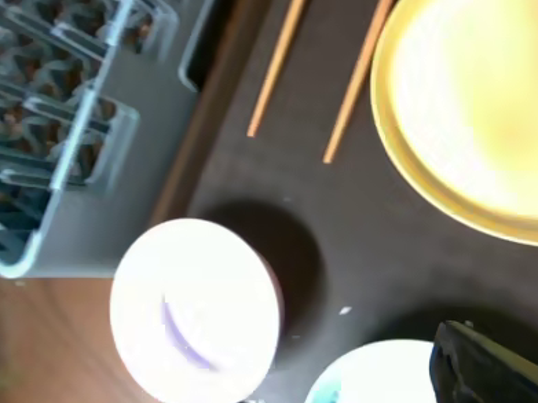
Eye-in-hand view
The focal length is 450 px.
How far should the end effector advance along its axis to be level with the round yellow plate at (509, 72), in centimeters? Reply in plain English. The forward distance from the fingertips along the approach axis to the round yellow plate at (509, 72) is 18.8 centimeters.
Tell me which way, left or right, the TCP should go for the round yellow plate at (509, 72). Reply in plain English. The round yellow plate at (509, 72) lies to the gripper's right.
